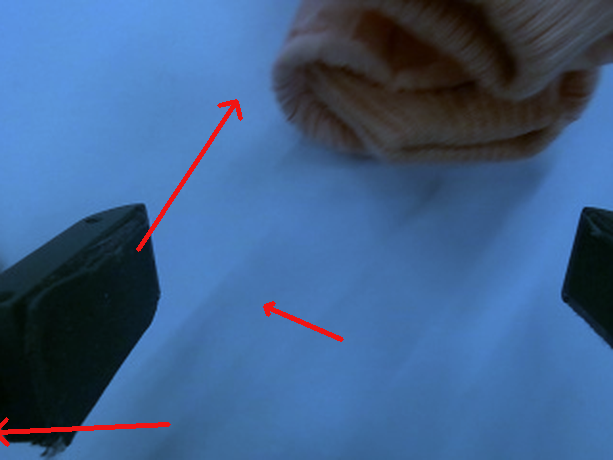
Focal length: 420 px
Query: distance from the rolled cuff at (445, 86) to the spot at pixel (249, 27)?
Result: ~9.3 cm
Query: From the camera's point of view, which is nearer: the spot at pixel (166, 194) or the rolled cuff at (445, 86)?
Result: The rolled cuff at (445, 86)
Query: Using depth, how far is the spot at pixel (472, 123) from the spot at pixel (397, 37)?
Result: ~3.2 cm
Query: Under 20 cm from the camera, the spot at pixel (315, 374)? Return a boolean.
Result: True
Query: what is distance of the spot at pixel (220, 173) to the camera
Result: ~14.7 cm
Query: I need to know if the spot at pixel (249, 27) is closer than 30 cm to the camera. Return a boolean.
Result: True
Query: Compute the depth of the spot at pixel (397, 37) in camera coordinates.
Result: ~11.3 cm
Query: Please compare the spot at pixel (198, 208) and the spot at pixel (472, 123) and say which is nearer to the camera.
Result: The spot at pixel (472, 123)
